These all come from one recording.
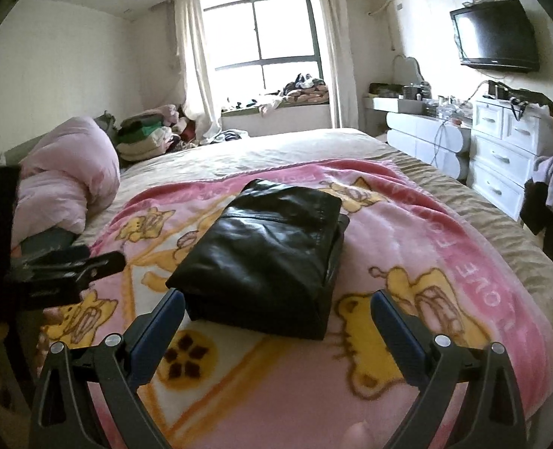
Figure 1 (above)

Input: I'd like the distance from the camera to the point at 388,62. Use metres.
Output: The distance from the camera to the point at 388,62 is 2.157 metres.
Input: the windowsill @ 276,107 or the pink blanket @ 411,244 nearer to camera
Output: In the depth comparison of the windowsill @ 276,107 and the pink blanket @ 411,244, the closer one is the pink blanket.
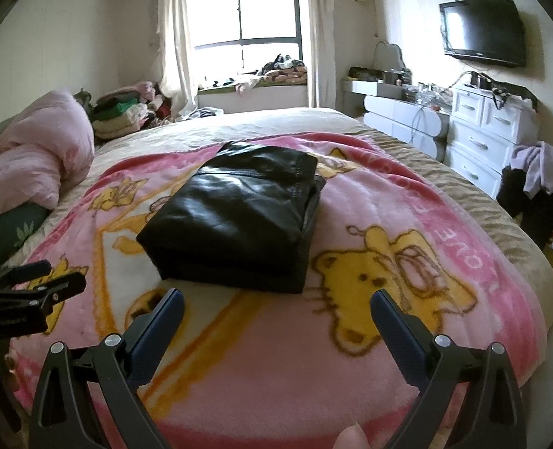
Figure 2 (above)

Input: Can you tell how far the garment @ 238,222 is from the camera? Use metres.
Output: The garment @ 238,222 is at a depth of 0.243 metres.
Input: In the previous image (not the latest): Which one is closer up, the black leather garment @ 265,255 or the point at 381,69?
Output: In the depth comparison of the black leather garment @ 265,255 and the point at 381,69, the closer one is the black leather garment @ 265,255.
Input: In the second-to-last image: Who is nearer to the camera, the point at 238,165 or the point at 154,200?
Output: Looking at the point at 238,165 and the point at 154,200, the camera sits closer to the point at 154,200.
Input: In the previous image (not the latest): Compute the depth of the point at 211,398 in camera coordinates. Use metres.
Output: The distance between the lens and the point at 211,398 is 0.189 metres.
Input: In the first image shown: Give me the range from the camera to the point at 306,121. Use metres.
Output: Along the camera's viewing axis, the point at 306,121 is 2.730 metres out.
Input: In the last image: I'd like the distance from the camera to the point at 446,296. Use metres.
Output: The distance between the lens and the point at 446,296 is 0.200 metres.
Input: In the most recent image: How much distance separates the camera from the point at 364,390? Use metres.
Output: The scene depth at the point at 364,390 is 0.147 metres.
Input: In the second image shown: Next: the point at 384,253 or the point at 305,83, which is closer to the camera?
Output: Of the point at 305,83 and the point at 384,253, the one nearer the lens is the point at 384,253.
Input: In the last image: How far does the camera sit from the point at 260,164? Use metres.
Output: In camera coordinates, the point at 260,164 has a depth of 0.357 metres.
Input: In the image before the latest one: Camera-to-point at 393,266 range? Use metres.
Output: The camera is separated from the point at 393,266 by 0.322 metres.
